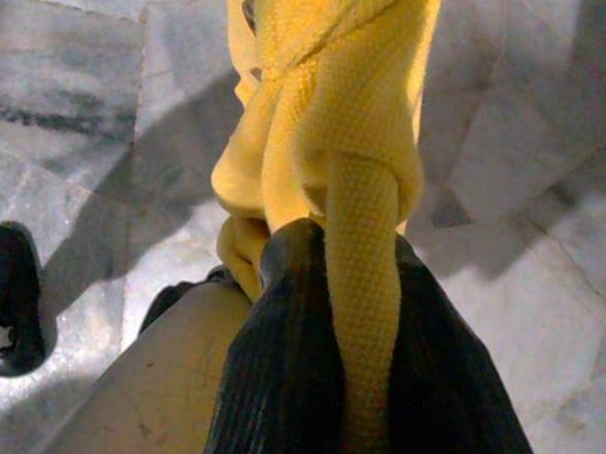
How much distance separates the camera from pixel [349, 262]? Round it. 6 centimetres
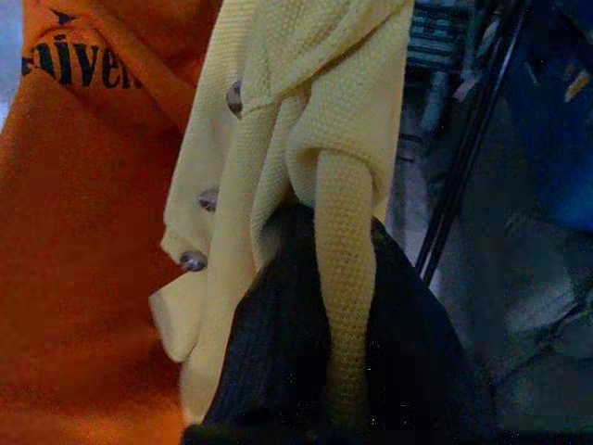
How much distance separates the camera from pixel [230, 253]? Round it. 10 centimetres
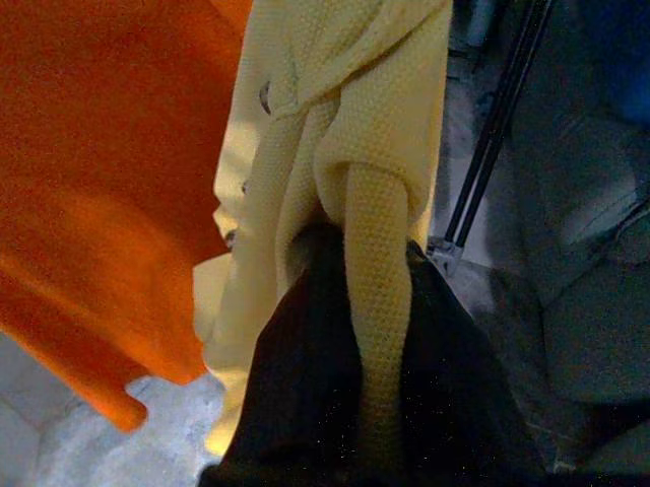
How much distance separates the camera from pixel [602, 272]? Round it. 55 centimetres
